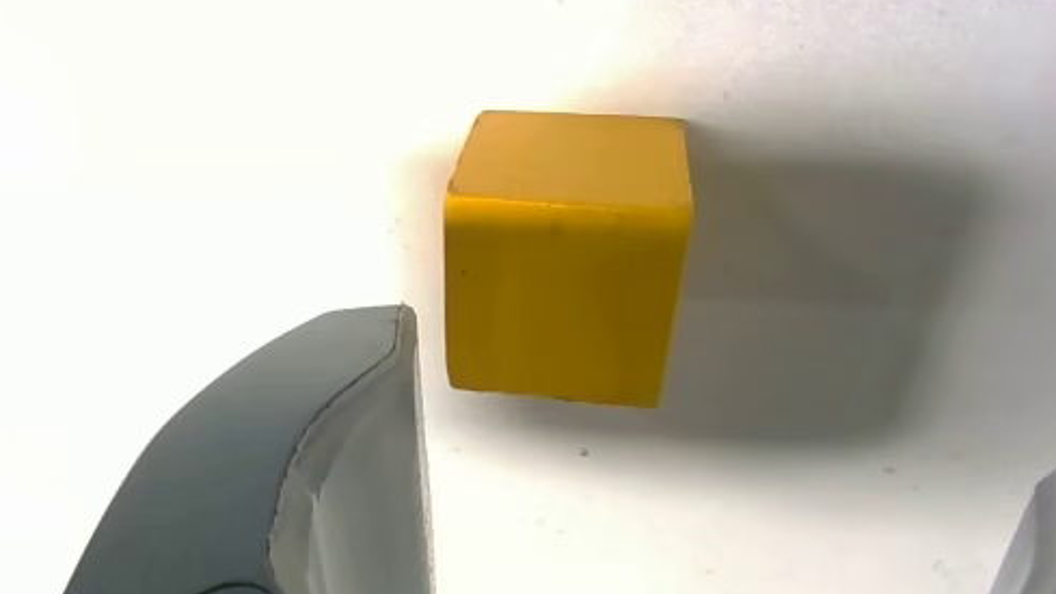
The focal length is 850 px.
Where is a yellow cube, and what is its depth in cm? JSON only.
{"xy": [569, 206], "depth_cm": 13.8}
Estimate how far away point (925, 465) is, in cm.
19.7
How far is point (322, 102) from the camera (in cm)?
17.6
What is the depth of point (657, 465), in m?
0.215
